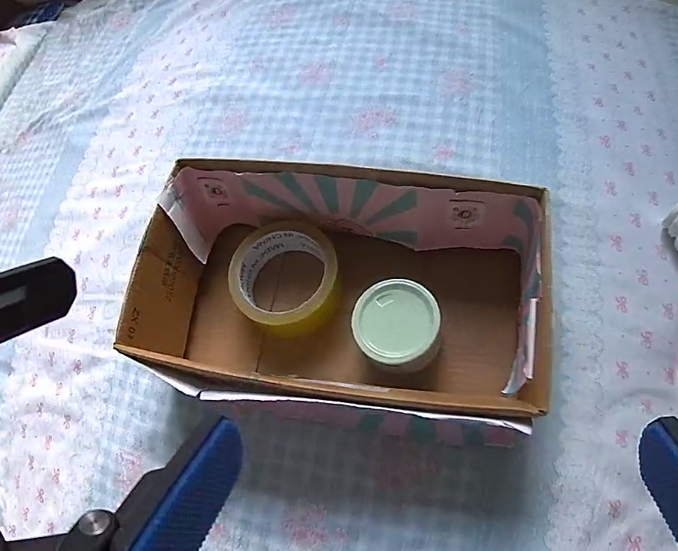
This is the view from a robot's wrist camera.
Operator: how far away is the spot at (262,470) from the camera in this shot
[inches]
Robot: The z-distance from the camera to the spot at (262,470) is 14.7 in.
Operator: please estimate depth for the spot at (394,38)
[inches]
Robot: The distance from the camera to the spot at (394,38) is 21.4 in.
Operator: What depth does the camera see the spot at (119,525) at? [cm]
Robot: The spot at (119,525) lies at roughly 7.7 cm from the camera.
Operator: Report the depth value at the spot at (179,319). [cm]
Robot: The spot at (179,319) sits 41.0 cm from the camera.
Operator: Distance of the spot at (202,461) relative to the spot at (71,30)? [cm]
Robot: A string stretched from the spot at (71,30) to the spot at (202,461) would measure 101.3 cm.
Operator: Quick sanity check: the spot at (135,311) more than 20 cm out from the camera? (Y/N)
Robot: Y
